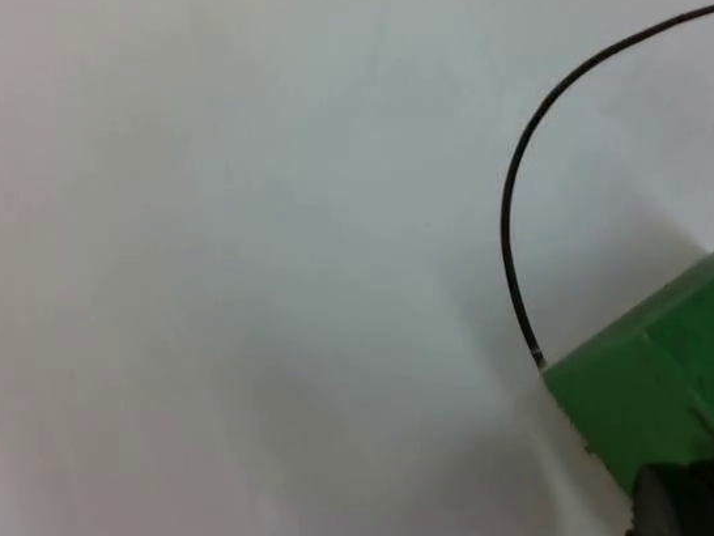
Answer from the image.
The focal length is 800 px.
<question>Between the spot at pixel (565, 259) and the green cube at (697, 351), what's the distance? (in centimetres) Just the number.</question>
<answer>6.5</answer>
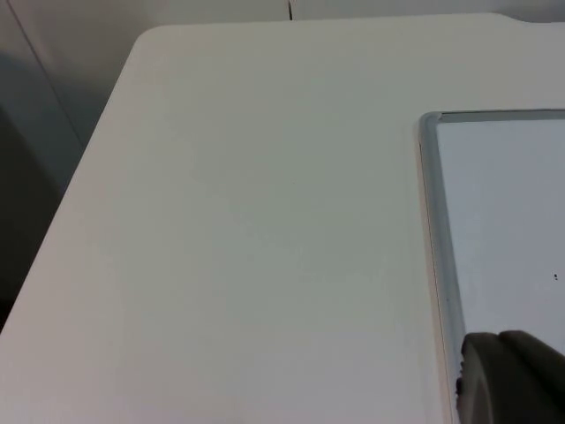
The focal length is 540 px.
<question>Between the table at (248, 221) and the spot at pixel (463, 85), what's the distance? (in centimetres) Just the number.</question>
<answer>30.7</answer>
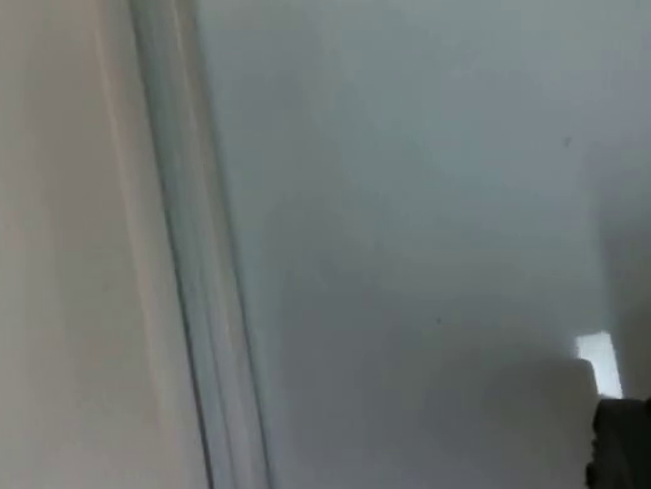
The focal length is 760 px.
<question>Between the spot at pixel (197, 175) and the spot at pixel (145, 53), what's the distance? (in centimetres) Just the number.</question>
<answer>2.5</answer>
